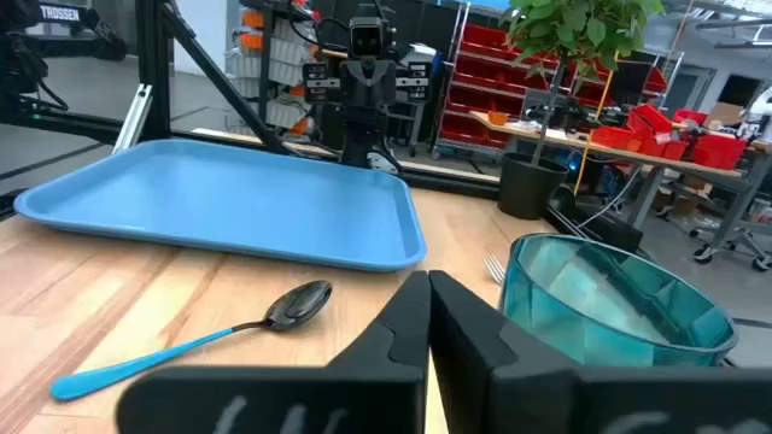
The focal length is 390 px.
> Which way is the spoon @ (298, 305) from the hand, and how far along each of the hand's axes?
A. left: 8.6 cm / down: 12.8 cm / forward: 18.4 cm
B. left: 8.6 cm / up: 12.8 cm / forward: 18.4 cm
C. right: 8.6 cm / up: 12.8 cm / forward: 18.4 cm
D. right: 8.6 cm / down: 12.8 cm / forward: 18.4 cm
A. left: 8.6 cm / down: 12.8 cm / forward: 18.4 cm
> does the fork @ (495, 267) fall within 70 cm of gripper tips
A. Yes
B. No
A. Yes
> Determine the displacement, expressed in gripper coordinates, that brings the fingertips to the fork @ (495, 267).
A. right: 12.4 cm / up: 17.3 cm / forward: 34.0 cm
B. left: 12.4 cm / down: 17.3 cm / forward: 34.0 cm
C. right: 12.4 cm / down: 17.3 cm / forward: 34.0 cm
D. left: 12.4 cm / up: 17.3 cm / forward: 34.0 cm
C. right: 12.4 cm / down: 17.3 cm / forward: 34.0 cm
